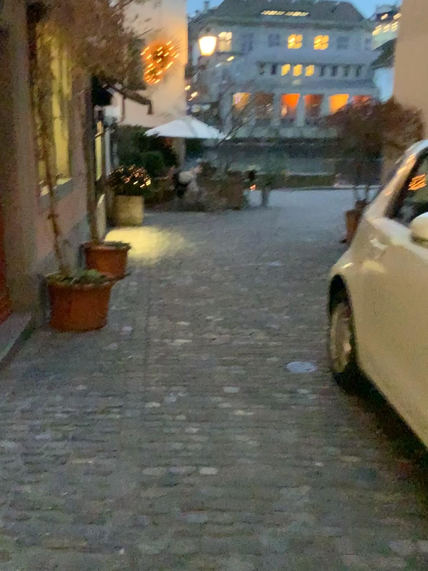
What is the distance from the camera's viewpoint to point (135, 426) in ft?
9.57

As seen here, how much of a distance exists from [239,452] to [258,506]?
439 millimetres

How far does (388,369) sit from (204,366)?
136cm

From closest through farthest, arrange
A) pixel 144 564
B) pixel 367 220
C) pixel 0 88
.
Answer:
pixel 144 564 < pixel 367 220 < pixel 0 88

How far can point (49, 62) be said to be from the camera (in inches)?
172

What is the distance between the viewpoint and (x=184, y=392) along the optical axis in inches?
132

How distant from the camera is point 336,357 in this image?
360 centimetres

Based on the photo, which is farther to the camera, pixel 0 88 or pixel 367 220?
pixel 0 88

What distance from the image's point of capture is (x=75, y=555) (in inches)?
77.1

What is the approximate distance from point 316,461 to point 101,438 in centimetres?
98

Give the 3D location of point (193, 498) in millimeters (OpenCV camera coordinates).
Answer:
(-82, 825, 2331)

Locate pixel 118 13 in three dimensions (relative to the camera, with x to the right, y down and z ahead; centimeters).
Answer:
(-70, -199, 443)

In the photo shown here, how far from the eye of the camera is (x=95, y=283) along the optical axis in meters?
4.82

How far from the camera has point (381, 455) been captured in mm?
2763

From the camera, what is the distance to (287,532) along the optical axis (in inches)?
84.4

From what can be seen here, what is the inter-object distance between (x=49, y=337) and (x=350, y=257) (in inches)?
84.3

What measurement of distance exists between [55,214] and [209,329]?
5.16ft

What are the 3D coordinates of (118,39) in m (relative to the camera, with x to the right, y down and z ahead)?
(-0.74, -1.91, 4.69)

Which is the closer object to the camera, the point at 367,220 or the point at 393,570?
the point at 393,570

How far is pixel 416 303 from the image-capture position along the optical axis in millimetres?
2385

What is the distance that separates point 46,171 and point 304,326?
7.50 feet

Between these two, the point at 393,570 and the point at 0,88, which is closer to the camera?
the point at 393,570

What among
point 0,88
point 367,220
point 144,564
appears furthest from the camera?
point 0,88
